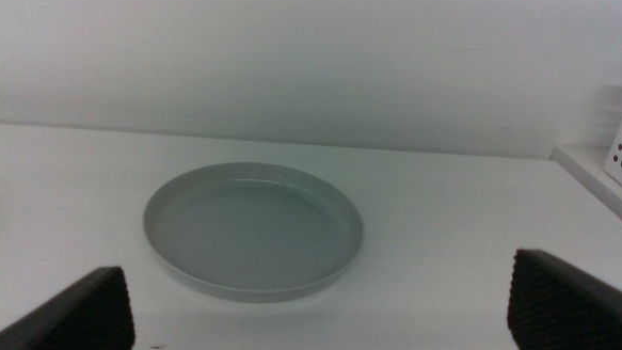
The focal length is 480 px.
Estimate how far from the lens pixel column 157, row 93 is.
0.597 m
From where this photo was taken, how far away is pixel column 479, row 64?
0.626 m
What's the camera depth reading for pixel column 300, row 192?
0.491 m
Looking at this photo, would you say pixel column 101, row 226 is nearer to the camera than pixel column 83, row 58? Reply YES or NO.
YES
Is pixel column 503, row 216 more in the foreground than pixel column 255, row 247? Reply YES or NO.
NO
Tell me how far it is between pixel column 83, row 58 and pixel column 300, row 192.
0.310 m
